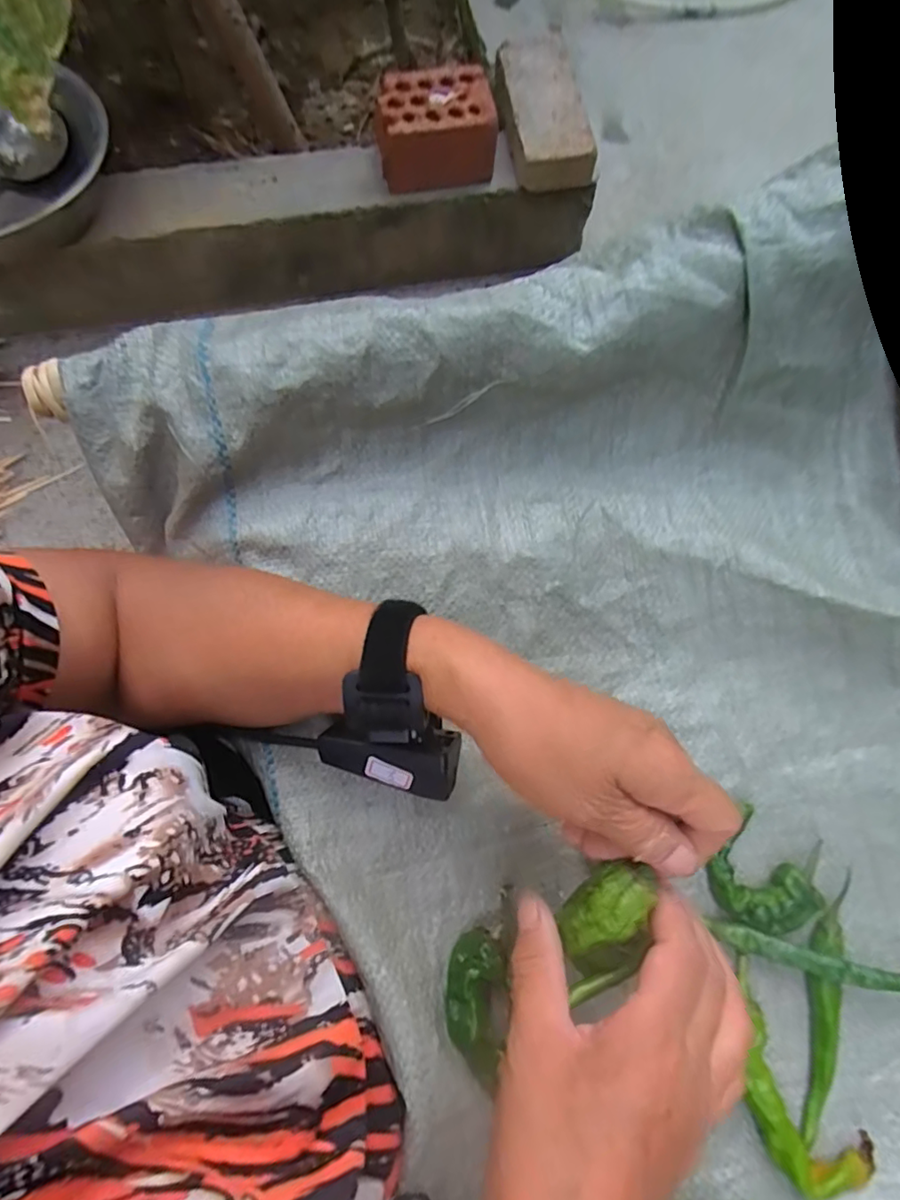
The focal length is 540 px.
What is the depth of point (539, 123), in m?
0.793
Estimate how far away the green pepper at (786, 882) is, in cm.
30.9
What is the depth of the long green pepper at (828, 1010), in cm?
29.9
